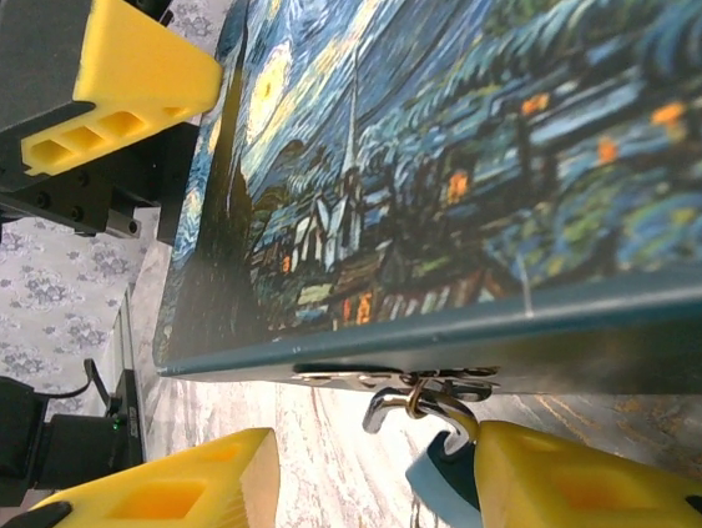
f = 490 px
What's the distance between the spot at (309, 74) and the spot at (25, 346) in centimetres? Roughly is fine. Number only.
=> 73
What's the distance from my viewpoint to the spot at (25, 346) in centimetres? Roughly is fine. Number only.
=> 67
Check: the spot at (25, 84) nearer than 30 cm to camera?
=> yes
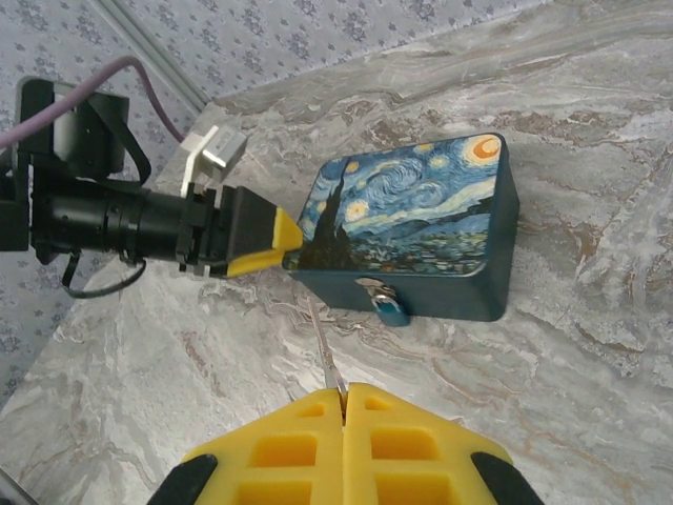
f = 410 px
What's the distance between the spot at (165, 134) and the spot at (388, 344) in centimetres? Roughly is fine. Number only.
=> 71
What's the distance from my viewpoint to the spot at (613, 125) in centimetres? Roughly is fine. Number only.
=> 35
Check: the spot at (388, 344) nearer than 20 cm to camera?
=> no
